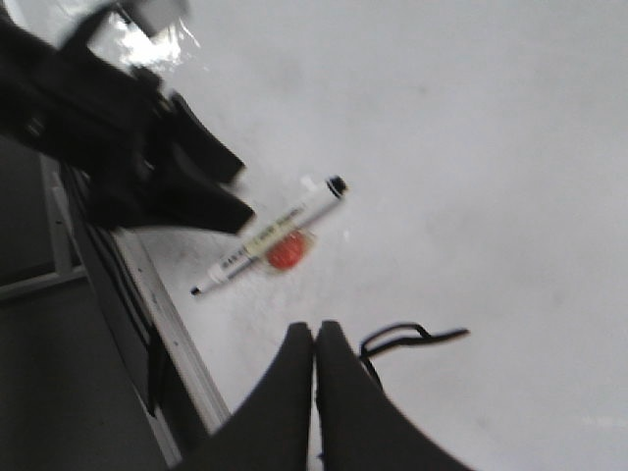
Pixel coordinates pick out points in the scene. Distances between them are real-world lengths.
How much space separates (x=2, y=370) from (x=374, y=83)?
117.5cm

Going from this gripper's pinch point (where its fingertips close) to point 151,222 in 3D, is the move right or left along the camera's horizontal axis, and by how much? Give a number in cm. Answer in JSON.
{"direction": "left", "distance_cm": 9.0}

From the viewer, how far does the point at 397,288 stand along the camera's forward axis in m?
0.300

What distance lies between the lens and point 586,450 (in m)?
0.235

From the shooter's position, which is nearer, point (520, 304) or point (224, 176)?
point (520, 304)

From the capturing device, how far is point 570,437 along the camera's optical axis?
23.9 cm

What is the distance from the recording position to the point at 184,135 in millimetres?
317

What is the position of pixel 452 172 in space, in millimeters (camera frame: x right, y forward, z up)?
(85, 304, 33)

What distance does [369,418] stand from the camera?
7.1 cm

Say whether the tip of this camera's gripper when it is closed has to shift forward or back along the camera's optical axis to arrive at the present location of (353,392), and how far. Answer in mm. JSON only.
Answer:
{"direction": "back", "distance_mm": 38}

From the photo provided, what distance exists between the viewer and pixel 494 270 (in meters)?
0.277

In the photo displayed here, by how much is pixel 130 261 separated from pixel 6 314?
96.7 cm

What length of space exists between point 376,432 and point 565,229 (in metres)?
0.237

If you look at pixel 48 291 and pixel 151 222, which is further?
pixel 48 291

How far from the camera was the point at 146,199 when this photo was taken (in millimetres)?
250

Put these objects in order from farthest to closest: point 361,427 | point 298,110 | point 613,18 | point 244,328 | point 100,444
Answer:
point 100,444, point 298,110, point 244,328, point 613,18, point 361,427

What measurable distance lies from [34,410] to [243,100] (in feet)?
3.324

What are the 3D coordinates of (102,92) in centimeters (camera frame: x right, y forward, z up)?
(-10.9, 24.5, 6.7)

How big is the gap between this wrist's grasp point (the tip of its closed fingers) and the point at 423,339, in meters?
0.182

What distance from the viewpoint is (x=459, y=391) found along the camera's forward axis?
0.880 feet

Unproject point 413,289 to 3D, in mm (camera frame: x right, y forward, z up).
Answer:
(59, 295, -40)

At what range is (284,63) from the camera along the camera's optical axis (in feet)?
1.293

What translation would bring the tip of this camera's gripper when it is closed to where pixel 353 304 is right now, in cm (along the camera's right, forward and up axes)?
(2.3, 19.4, -2.0)

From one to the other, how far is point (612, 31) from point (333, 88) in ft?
0.592

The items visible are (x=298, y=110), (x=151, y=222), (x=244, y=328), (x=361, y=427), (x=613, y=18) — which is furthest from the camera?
(x=298, y=110)

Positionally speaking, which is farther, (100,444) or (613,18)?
(100,444)

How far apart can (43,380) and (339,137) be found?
1.057 metres
